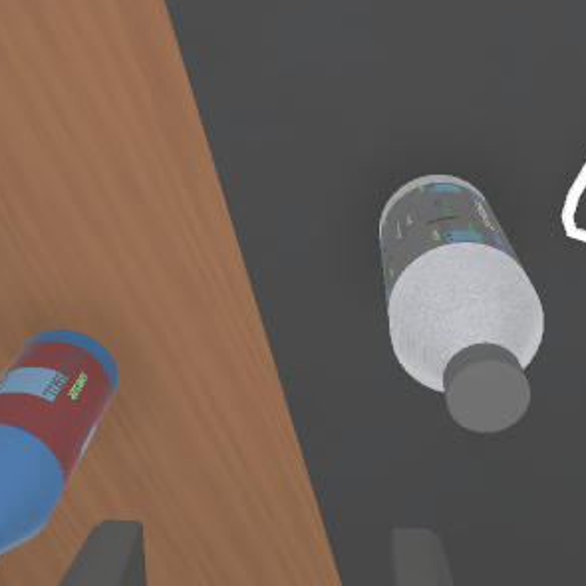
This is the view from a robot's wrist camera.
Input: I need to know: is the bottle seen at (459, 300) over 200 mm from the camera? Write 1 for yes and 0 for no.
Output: 1
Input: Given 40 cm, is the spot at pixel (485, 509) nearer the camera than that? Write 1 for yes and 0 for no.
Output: 0
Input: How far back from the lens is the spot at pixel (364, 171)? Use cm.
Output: 42 cm
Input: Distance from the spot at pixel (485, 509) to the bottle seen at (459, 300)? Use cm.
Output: 26 cm
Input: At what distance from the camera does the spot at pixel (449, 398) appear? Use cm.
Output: 27 cm
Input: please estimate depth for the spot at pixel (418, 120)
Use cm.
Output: 41 cm
